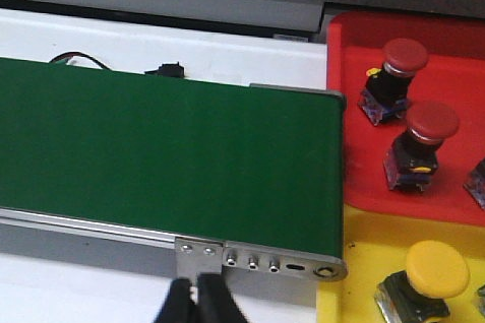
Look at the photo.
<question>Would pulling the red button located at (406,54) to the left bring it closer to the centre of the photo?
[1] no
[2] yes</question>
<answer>[2] yes</answer>
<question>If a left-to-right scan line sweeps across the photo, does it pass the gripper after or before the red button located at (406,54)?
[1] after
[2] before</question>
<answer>[2] before</answer>
